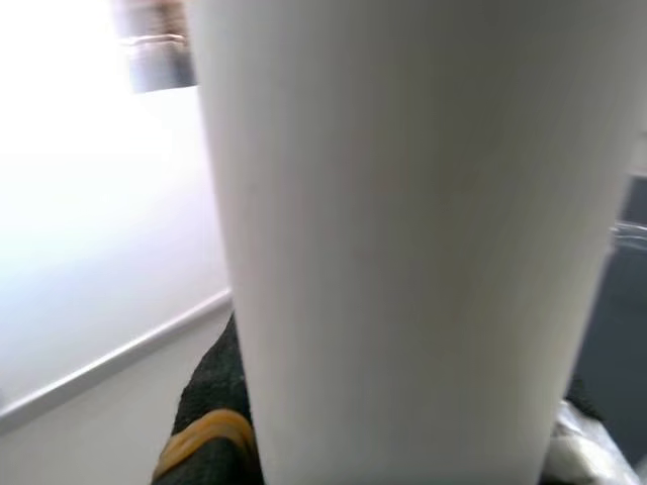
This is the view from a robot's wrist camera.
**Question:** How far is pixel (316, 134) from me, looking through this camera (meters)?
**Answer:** around 0.039 meters

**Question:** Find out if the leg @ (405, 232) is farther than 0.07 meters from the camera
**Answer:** no

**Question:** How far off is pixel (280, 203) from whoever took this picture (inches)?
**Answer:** around 1.7 inches

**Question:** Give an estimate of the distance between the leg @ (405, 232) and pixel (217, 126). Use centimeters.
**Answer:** around 2.4 centimeters

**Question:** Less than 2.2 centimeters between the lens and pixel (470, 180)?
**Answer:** no

